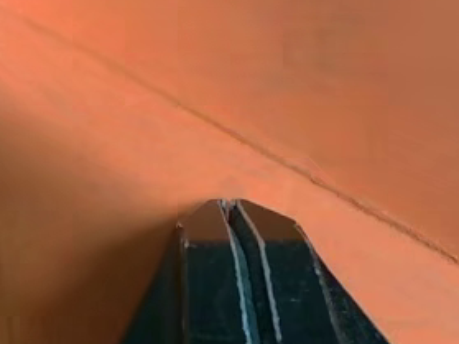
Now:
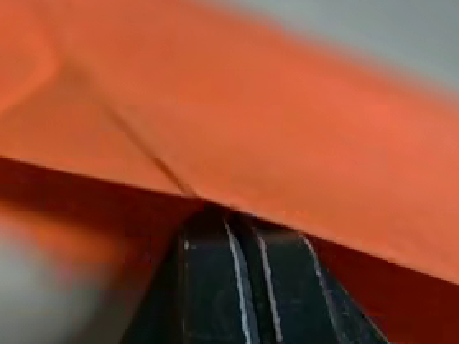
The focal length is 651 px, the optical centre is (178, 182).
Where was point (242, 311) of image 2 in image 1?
on the gripper
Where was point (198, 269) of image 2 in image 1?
on the gripper
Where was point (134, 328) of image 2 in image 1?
on the gripper
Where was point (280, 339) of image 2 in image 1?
on the gripper
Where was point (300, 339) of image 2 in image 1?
on the gripper
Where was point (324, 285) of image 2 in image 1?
on the gripper
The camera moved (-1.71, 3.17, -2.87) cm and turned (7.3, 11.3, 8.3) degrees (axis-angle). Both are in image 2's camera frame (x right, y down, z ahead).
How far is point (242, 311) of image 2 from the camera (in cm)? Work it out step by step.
Match in image 1: it moves with the camera, so can't triangulate
Depth by eye ≈ 6.8 cm
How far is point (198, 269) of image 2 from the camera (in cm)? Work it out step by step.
Match in image 1: it moves with the camera, so can't triangulate
Depth by eye ≈ 7.1 cm
